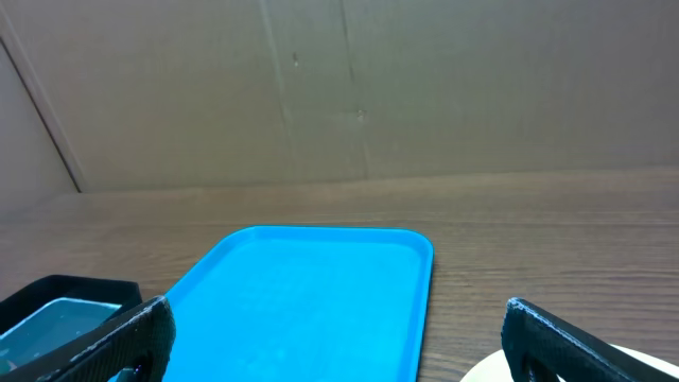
less depth (point <211, 155> vs point <442, 212>) - point <442, 212>
distance camera to point <76, 312> - 41.8 centimetres
point <293, 177> distance from viewpoint - 70.7 centimetres
point <293, 177> to point <76, 312> straight line - 40.9 centimetres
point <526, 297> camera distance - 32.1 centimetres
viewer distance to point <68, 212> - 80.1 centimetres
point <247, 100> z-depth - 66.5 centimetres
